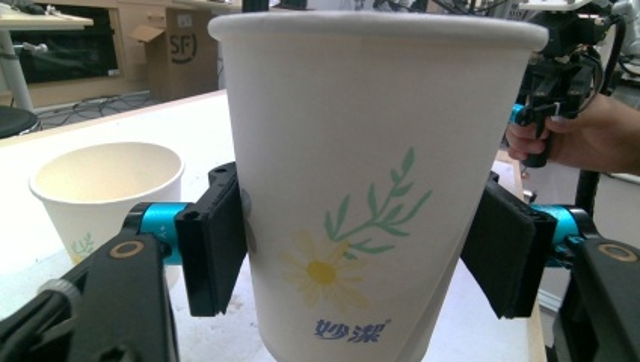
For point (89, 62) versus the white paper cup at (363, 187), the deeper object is point (89, 62).
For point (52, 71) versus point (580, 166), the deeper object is point (52, 71).
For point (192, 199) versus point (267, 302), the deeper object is point (192, 199).
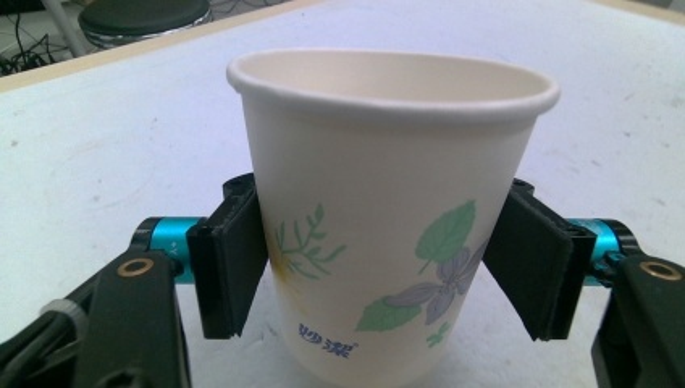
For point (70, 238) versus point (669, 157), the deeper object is point (669, 157).
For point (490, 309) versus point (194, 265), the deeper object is point (490, 309).
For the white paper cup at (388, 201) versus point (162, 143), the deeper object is point (162, 143).
